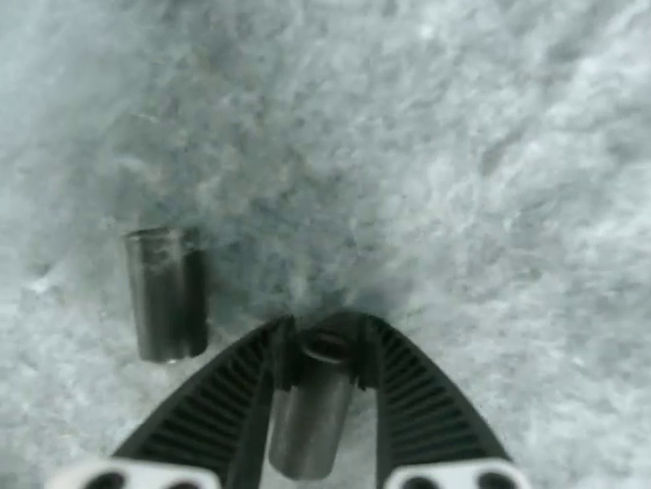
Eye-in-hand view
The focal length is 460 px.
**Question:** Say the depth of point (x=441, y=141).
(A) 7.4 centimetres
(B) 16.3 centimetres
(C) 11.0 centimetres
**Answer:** (C) 11.0 centimetres

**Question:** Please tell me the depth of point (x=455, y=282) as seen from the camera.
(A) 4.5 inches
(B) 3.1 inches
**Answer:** (A) 4.5 inches

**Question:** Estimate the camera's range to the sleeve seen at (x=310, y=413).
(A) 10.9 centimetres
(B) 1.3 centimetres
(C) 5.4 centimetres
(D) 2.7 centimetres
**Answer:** (A) 10.9 centimetres

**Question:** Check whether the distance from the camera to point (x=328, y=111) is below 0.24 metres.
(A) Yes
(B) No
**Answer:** (A) Yes

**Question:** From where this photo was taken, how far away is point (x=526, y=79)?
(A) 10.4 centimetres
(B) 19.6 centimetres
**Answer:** (A) 10.4 centimetres

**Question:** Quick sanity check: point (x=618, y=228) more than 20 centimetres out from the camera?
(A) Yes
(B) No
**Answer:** (B) No

